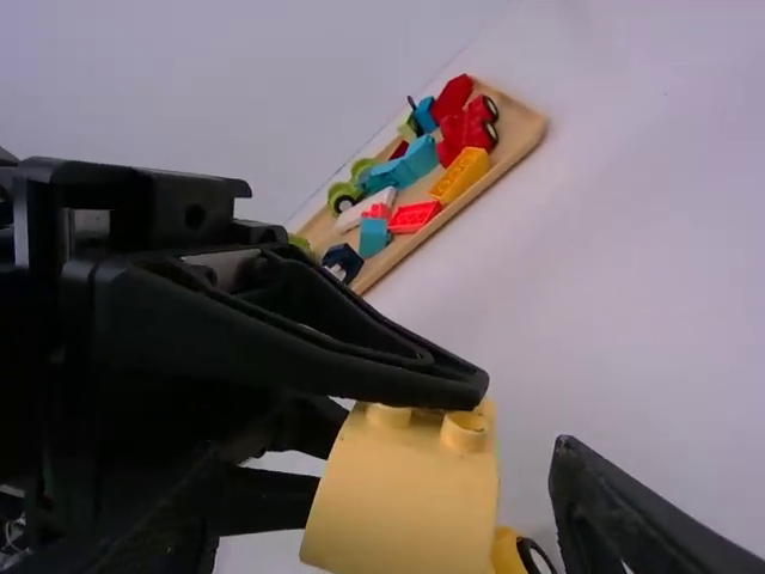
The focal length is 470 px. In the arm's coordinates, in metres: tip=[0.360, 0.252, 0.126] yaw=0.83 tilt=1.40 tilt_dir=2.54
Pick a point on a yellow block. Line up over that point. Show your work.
Yellow block: at (407, 495)
Spot straight below the gripper: (387, 464)
Offset right in the picture: about 0.007 m
Offset up in the picture: about -0.010 m
Picture right, in the arm's axes = (cos(yaw), sin(yaw)) = (cos(0.83), sin(0.83)) = (0.675, 0.738)
Picture up, in the arm's axes = (-sin(yaw), cos(yaw)) = (-0.738, 0.675)
Move = offset right * picture right + offset up * picture up = 0.007 * (0.675, 0.738) + (-0.010) * (-0.738, 0.675) = (0.012, -0.002) m
Goal = tip + move = (0.360, 0.252) + (0.012, -0.002) = (0.372, 0.250) m
Distance to move = sqrt(0.012^2 + (-0.002)^2) = 0.012 m
Lined up before the move (within 0.02 m)? 0.012 < 0.02, so yes
